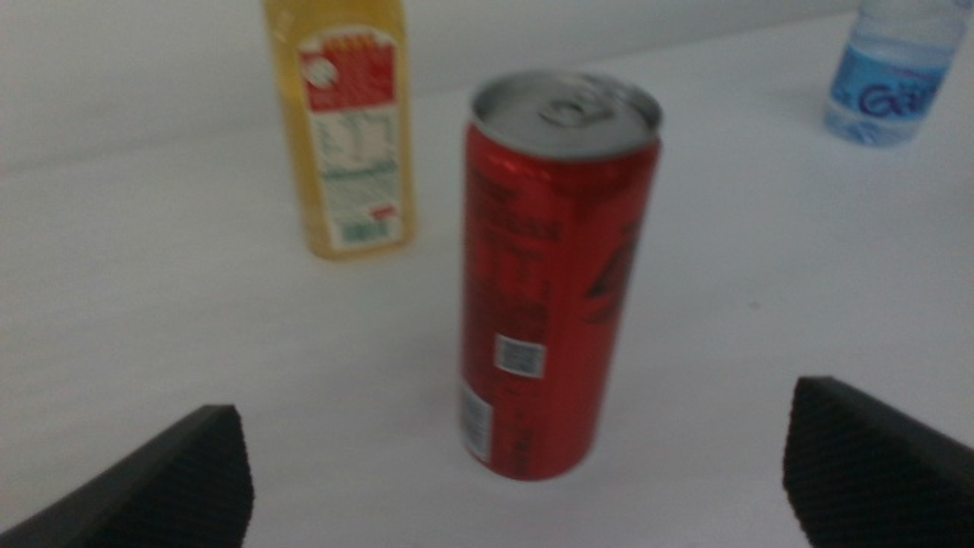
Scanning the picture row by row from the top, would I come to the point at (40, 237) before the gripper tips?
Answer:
Yes.
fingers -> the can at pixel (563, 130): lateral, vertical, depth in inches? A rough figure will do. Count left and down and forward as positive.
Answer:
[-1, -2, +4]
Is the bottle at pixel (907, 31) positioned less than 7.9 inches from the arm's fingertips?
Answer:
No.
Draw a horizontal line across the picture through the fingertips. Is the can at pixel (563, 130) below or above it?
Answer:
Above.
